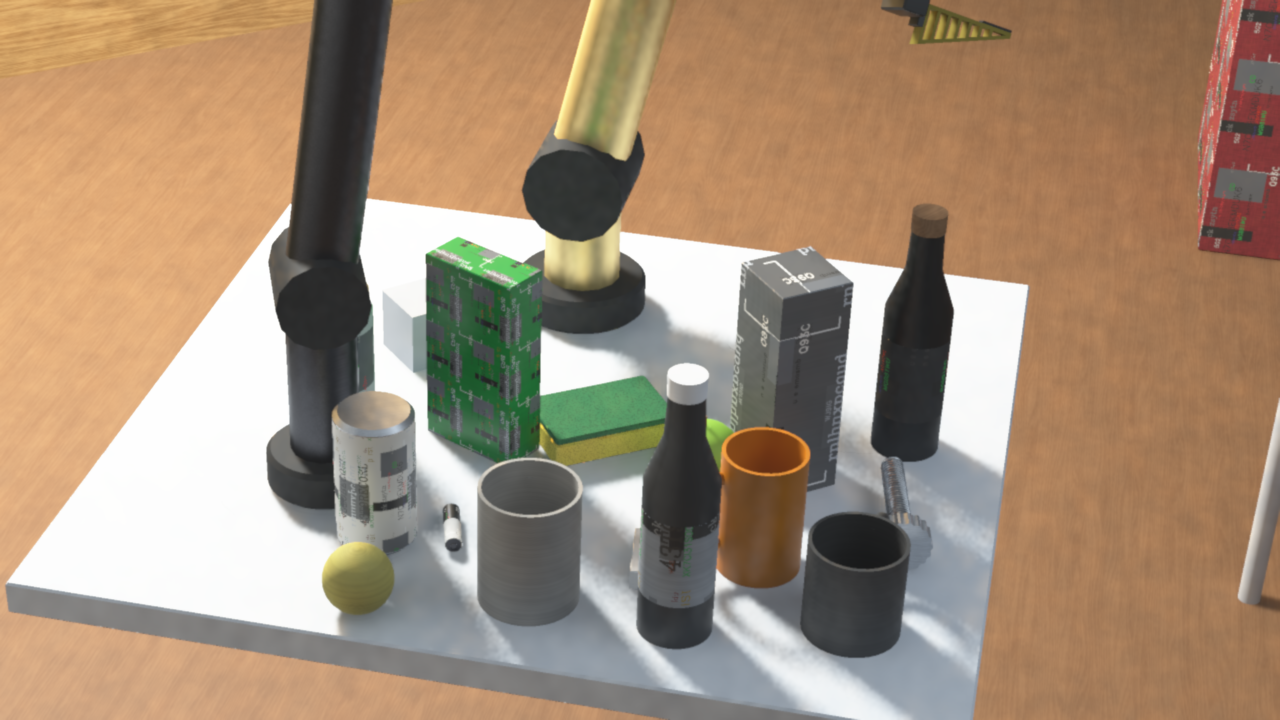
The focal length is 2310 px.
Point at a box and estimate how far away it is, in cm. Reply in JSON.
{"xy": [483, 350], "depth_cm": 194.9}
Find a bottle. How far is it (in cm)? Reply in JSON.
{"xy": [915, 346], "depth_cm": 196.2}
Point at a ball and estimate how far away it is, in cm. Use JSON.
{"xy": [358, 578], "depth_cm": 177.3}
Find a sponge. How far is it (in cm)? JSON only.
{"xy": [601, 420], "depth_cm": 200.7}
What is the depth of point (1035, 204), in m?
3.896
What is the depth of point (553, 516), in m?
1.755
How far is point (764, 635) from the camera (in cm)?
180.4
